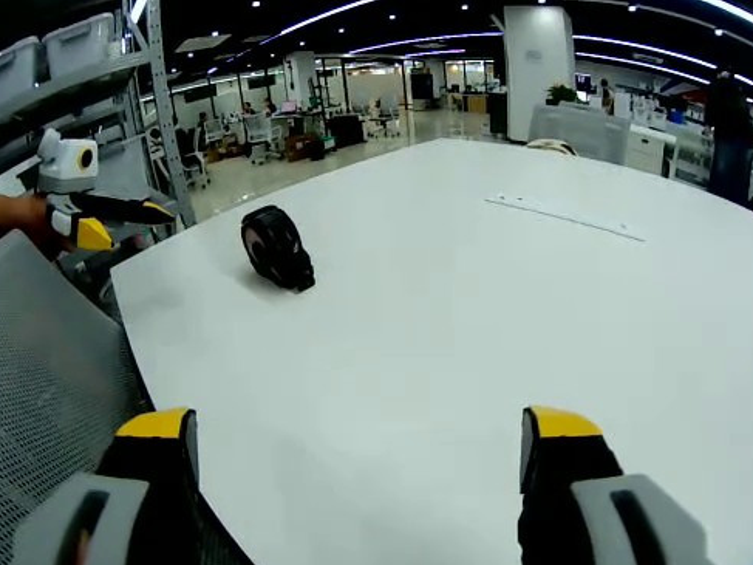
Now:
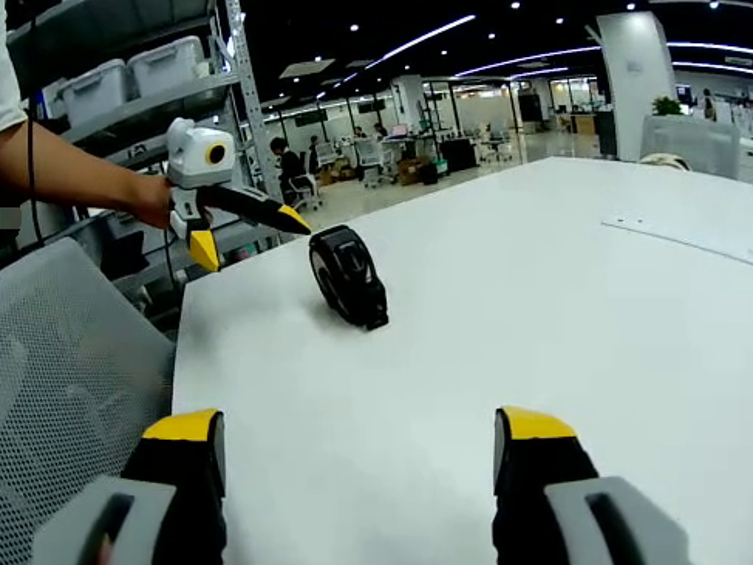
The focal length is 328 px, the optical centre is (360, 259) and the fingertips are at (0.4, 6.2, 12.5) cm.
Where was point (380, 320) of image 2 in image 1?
[309, 282]
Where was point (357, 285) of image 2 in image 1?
[288, 255]
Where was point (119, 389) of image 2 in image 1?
[70, 370]
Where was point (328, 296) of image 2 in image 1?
[259, 266]
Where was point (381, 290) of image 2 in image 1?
[307, 258]
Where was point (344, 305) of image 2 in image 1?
[277, 272]
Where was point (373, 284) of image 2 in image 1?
[300, 253]
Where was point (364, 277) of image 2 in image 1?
[292, 248]
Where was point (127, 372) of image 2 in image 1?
[76, 353]
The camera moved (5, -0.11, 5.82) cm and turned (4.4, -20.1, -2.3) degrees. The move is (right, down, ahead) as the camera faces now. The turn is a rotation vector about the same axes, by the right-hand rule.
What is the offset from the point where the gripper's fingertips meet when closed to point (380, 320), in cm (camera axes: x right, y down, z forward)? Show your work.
Same point in image 1: (309, 282)
Lens distortion: small
Without the rotation = (309, 282) rotated by (-4.4, 20.1, 2.3) degrees = (424, 308)
Shift in x = 424 - 380 = 44 px
Pixels from centre = 424 - 360 = 64 px
Depth = (focal length * move right - pixels from centre * move ahead) / shift = (328 * 5 - 64 * 5.82) / 44 = (1640 - 372.48) / 44 = 1267.52 / 44 = 28.8 cm
Right of the camera = (x - centre x) * depth / focal length = (380 - 360) * 28.8 / 328 = 1.8 cm
Down from the camera = (y - centre y) * depth / focal length = (320 - 259) * 28.8 / 328 = 5.4 cm
From the fingertips = (right, down, depth) - fingertips = (1.8, 5.4, 28.8) - (0.4, 6.2, 12.5) = (1.4, -0.8, 16.3) cm
Would the fingertips close on that exact spot? no
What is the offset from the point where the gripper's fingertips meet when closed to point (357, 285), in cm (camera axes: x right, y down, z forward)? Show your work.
Same point in image 1: (288, 255)
Lens distortion: small
Without the rotation = (288, 255) rotated by (-4.4, 20.1, 2.3) degrees = (404, 280)
Shift in x = 404 - 357 = 47 px
Pixels from centre = 404 - 360 = 44 px
Depth = (focal length * move right - pixels from centre * move ahead) / shift = (328 * 5 - 44 * 5.82) / 47 = (1640 - 256.08) / 47 = 1383.92 / 47 = 29.4 cm
Right of the camera = (x - centre x) * depth / focal length = (357 - 360) * 29.4 / 328 = -0.3 cm
Down from the camera = (y - centre y) * depth / focal length = (285 - 259) * 29.4 / 328 = 2.3 cm
From the fingertips = (right, down, depth) - fingertips = (-0.3, 2.3, 29.4) - (0.4, 6.2, 12.5) = (-0.7, -3.9, 16.9) cm
Would the fingertips close on that exact spot? no
